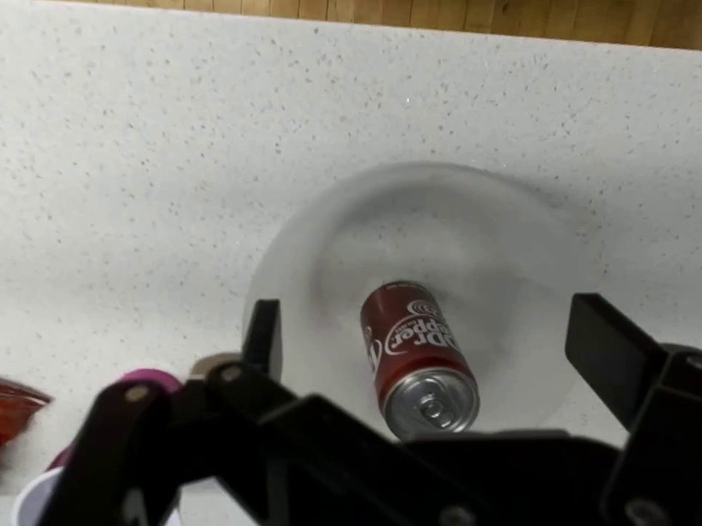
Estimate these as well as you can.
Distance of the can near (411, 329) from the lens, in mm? It's roughly 311mm from the lens.
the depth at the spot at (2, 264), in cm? The camera is 35.2cm from the spot at (2, 264).
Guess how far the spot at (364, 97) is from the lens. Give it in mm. It's roughly 333mm from the lens.
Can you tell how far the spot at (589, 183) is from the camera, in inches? Maybe 14.4in.
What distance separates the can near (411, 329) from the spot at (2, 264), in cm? Best guess: 27.6cm.
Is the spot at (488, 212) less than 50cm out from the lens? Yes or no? Yes.
